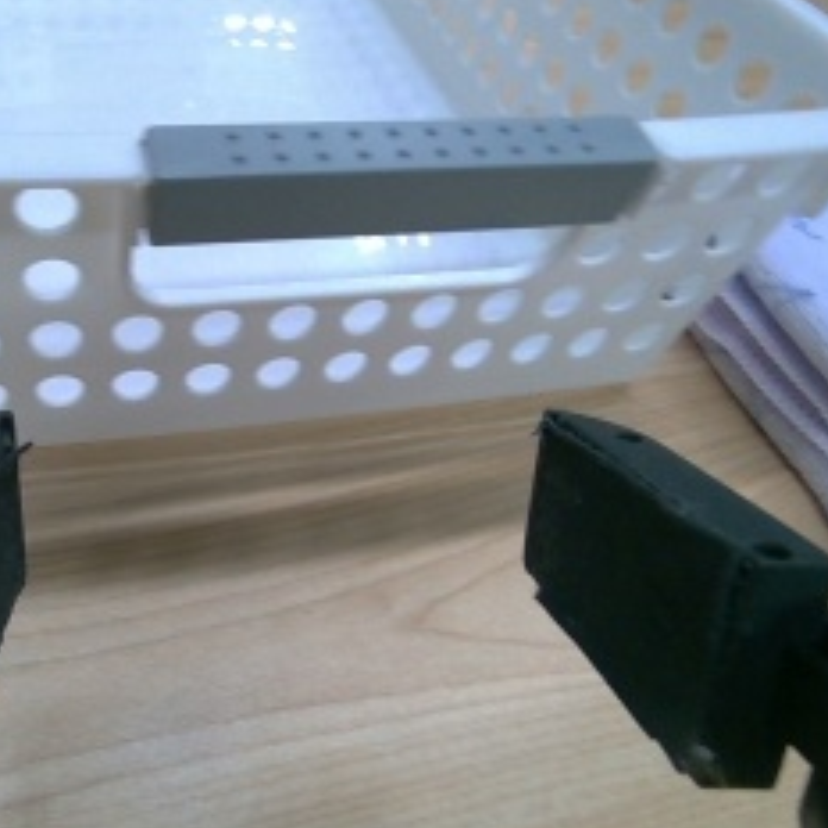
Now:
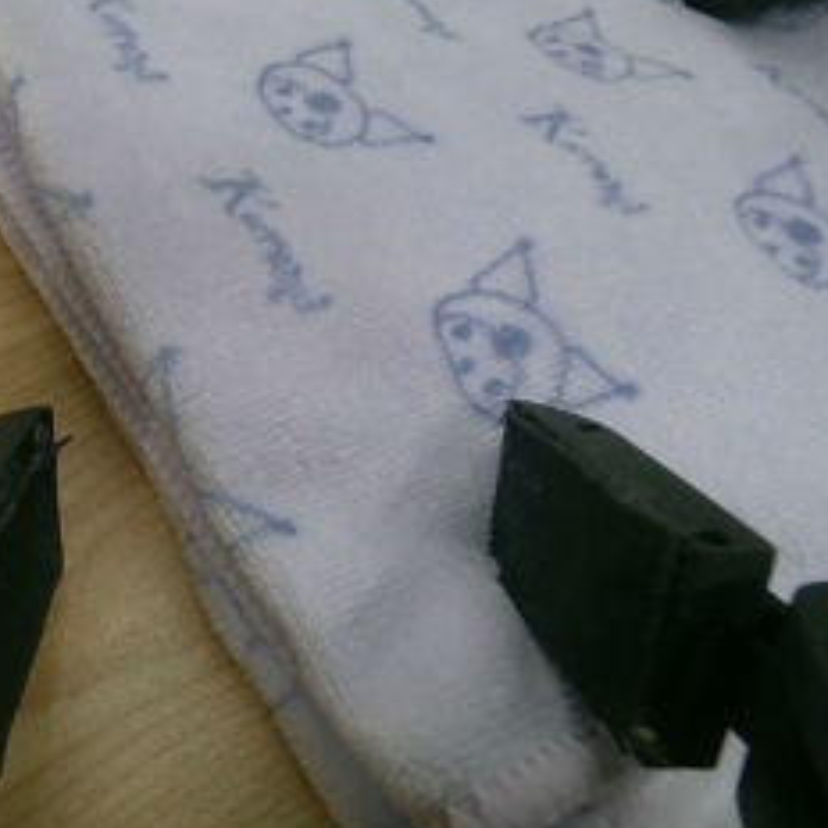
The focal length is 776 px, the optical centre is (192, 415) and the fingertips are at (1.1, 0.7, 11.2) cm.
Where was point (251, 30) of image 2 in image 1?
out of view
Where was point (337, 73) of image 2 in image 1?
out of view
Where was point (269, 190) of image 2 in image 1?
out of view
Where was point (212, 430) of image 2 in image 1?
out of view
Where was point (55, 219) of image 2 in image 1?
[776, 300]
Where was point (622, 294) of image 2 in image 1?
out of view
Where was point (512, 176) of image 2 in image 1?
out of view
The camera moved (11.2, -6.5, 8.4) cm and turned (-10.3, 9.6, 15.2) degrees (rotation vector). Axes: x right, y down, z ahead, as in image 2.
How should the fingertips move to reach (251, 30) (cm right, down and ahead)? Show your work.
Same point in image 1: out of view, so can't triangulate
Estimated depth ≈ 13.4 cm
Right of the camera = (x − centre x) × depth ÷ focal length = (251 − 192) × 13.4 ÷ 776 = 1.0 cm
Down from the camera = (y − centre y) × depth ÷ focal length = (30 − 415) × 13.4 ÷ 776 = -6.6 cm
Offset = (right, down, depth) − fingertips = (1.0, -6.6, 13.4) − (1.1, 0.7, 11.2) = (-0.1, -7.3, 2.2) cm
Is that point where the fingertips would close? no
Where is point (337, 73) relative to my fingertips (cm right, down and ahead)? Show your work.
Same point in image 1: out of view, so can't triangulate
Estimated depth ≈ 13.1 cm
Right of the camera = (x − centre x) × depth ÷ focal length = (337 − 192) × 13.1 ÷ 776 = 2.4 cm
Down from the camera = (y − centre y) × depth ÷ focal length = (73 − 415) × 13.1 ÷ 776 = -5.8 cm
Offset = (right, down, depth) − fingertips = (2.4, -5.8, 13.1) − (1.1, 0.7, 11.2) = (1.3, -6.5, 1.9) cm
Is that point where the fingertips would close? no
